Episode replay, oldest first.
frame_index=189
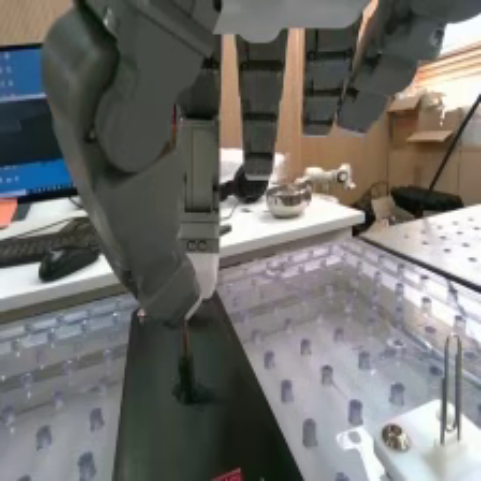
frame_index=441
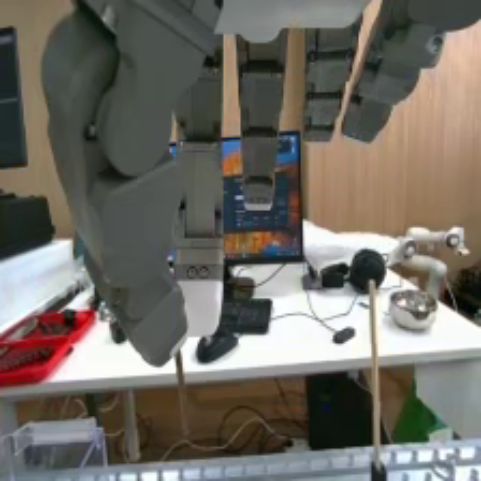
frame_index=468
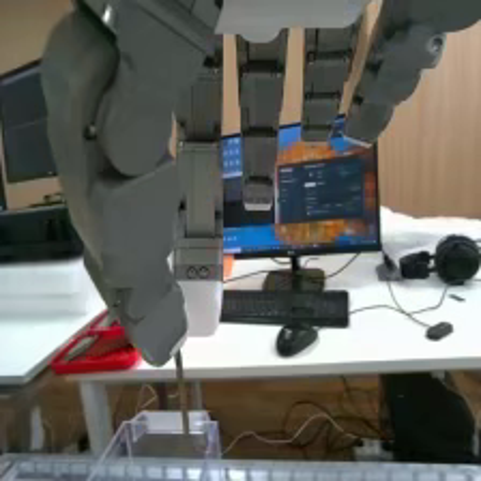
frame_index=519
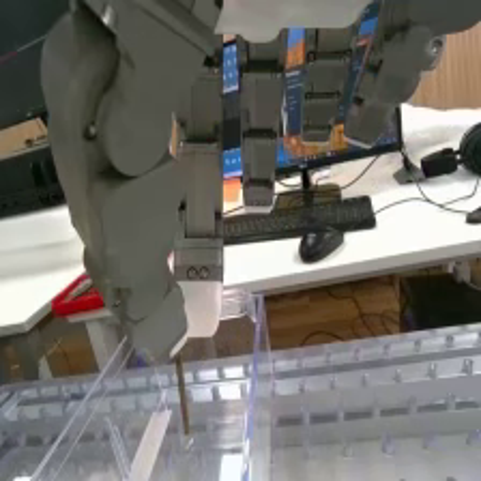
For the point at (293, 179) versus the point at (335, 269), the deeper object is the point at (293, 179).
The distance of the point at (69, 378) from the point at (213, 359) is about 0.17 meters.
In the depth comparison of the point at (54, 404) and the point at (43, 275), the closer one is the point at (54, 404).
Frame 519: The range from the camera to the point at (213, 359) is 0.26 meters.
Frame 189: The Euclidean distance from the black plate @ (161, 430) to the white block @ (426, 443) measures 0.11 meters.
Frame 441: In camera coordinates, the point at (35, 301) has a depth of 1.03 meters.
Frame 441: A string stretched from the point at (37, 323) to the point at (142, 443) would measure 0.91 meters.
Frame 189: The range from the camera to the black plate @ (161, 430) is 0.13 meters.
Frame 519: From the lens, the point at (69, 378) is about 0.31 meters away.
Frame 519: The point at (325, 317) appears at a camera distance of 1.72 meters.
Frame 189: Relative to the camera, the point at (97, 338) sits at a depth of 0.23 meters.
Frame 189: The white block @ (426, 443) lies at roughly 0.11 meters from the camera.
